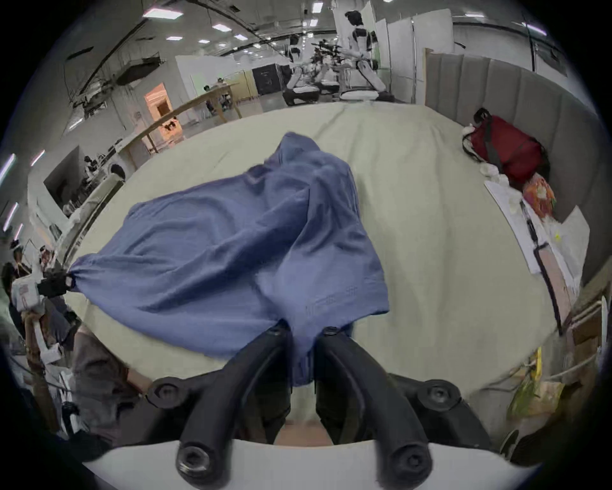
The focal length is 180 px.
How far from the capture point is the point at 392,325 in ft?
0.459

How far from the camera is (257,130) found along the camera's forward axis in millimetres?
570

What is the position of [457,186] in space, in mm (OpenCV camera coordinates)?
(270, -105, 235)

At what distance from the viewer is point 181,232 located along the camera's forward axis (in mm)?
233

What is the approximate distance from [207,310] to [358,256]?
16.1 centimetres

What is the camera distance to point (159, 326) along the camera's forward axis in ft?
0.510

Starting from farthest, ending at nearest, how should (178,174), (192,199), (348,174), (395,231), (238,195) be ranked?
1. (178,174)
2. (192,199)
3. (238,195)
4. (348,174)
5. (395,231)

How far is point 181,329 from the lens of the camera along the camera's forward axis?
0.155 m

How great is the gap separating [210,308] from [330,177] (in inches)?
7.56

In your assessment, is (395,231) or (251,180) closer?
(395,231)

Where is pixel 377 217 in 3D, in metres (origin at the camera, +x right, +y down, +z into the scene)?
(0.092, -0.035, 0.219)

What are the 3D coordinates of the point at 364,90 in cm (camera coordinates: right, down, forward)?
(74.3, -195.2, 165.4)

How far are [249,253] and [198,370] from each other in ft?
0.445

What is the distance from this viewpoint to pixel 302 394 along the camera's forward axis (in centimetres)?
11.6

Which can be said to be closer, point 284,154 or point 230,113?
point 284,154

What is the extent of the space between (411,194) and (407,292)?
15.9 centimetres

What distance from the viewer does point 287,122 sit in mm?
564

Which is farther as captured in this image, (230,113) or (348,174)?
(230,113)

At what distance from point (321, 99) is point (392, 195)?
404.2 cm

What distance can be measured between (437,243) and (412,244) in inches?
1.42

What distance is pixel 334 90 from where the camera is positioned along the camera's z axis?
328.2cm

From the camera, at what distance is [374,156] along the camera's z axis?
1.032 ft

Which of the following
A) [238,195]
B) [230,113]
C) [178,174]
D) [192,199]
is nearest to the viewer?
[238,195]
